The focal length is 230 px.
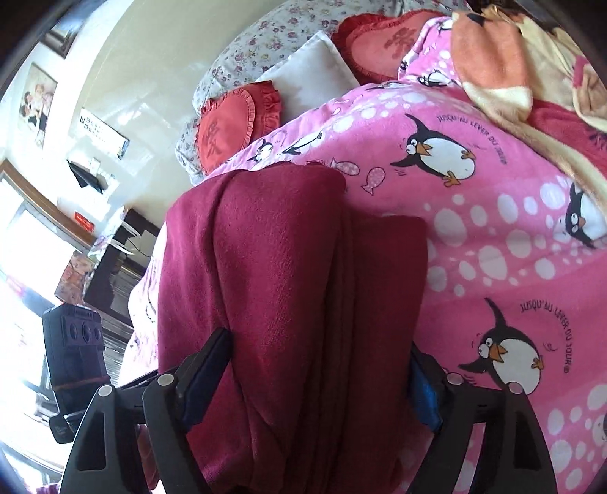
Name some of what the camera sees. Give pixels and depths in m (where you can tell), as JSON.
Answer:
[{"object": "white pillow", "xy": [311, 79], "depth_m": 0.473}, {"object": "floral pillow", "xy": [258, 38]}]

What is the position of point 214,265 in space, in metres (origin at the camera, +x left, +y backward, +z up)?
(0.050, -0.123, 0.002)

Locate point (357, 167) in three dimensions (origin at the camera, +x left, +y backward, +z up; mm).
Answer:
(-37, -151, 72)

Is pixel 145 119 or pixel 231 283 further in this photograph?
pixel 145 119

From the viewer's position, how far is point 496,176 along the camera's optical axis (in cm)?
9.1

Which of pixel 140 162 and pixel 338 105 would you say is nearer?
pixel 338 105

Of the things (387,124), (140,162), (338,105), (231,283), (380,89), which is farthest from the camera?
(140,162)

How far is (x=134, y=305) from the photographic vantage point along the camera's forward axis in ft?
1.559

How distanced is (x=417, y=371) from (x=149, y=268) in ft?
1.654

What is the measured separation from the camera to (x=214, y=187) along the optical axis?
0.136 meters

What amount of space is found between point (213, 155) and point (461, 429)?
783mm

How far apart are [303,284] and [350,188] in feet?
0.304

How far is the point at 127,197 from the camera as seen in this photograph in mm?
1365

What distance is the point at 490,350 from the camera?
85 millimetres

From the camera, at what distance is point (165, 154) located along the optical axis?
1.123 m

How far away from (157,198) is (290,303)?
5.835ft

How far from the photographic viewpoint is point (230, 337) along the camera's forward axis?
0.106 m

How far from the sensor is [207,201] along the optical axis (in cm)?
13.4
